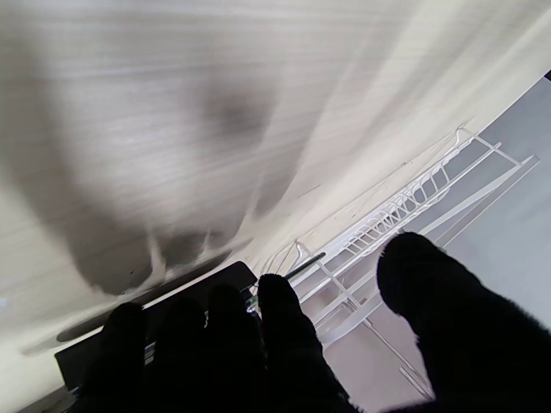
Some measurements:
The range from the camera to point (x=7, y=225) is 7.3 cm.
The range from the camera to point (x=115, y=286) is 14.2 cm.
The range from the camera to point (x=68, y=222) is 8.7 cm.
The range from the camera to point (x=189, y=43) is 6.7 cm.
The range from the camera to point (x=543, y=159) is 93.8 cm.
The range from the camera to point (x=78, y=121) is 6.4 cm.
